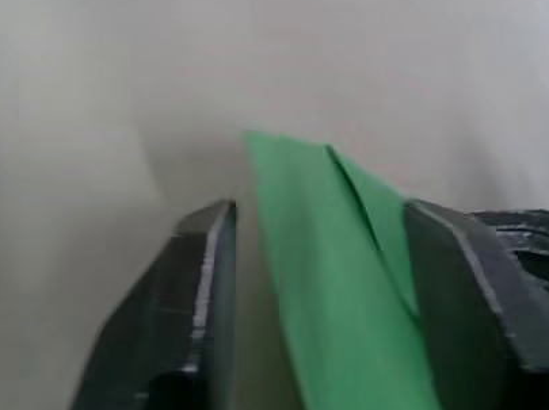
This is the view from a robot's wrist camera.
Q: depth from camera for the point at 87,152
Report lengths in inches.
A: 4.6 in
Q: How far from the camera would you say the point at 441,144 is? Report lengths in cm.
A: 21.2 cm
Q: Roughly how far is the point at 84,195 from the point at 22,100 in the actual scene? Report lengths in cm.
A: 2.5 cm
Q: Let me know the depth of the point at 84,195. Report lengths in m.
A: 0.113 m
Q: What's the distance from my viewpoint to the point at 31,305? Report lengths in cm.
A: 9.9 cm
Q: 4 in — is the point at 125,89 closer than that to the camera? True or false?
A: false
